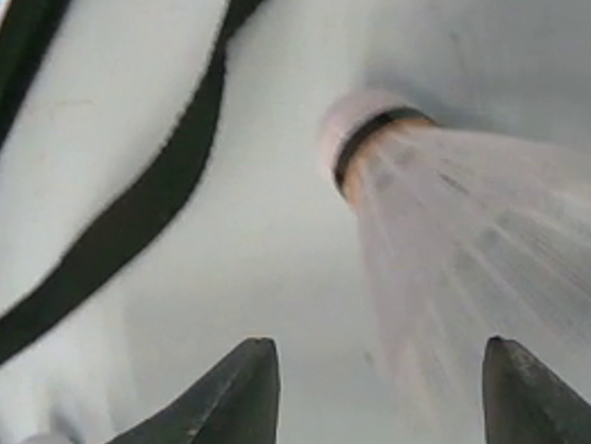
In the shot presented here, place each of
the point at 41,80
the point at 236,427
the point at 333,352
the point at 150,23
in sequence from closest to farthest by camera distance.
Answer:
1. the point at 236,427
2. the point at 333,352
3. the point at 150,23
4. the point at 41,80

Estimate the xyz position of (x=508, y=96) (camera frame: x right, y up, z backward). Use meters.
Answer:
(0.046, 0.027, -0.191)

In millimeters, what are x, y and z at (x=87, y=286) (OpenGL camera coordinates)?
(-74, -23, -325)

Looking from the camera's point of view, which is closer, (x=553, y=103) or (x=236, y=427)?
(x=236, y=427)

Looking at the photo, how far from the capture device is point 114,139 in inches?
11.91

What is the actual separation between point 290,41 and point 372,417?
0.334ft

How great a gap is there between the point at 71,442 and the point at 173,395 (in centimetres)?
7.7

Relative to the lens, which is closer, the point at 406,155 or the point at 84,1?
the point at 406,155

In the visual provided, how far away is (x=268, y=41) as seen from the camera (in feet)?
0.797

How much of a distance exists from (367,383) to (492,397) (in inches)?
3.99

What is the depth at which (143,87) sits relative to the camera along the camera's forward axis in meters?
0.286

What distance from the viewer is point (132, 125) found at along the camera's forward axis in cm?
29.3

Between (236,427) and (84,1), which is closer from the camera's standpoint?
(236,427)

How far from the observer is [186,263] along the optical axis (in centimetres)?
28.4

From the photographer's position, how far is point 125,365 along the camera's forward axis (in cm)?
32.0

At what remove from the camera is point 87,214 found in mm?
322

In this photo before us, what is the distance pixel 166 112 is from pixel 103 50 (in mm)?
38

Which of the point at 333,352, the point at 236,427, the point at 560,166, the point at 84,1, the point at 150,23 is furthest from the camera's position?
the point at 84,1

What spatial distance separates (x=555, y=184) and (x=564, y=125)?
0.013 metres

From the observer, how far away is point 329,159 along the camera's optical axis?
7.91 inches

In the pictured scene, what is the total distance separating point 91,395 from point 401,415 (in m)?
0.156

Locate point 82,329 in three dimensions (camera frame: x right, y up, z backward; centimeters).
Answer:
(-7.8, -4.0, -33.7)

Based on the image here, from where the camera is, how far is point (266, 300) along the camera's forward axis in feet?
0.851
